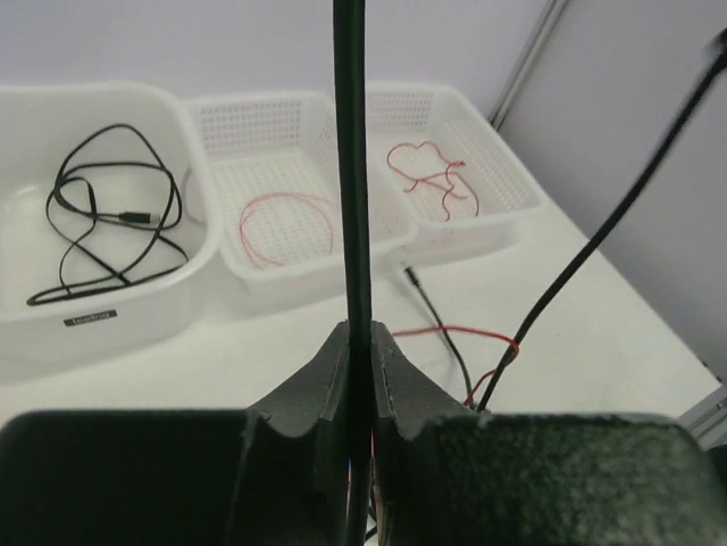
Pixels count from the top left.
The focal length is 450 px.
Which is further into the scene, the tub at (170, 298) or the spot at (507, 135)? Answer in a sentence.
The spot at (507, 135) is further.

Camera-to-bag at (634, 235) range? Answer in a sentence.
I don't see any bag in this image.

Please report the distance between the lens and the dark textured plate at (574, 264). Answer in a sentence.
I can't find the dark textured plate in this picture.

Looking at this photo, what's the depth of the spot at (328, 179)? Answer in a sentence.
The spot at (328, 179) sits about 76.1 cm away.

Is the end basket at (500, 171) more distant from the camera than 200 cm? Answer yes or no.
No

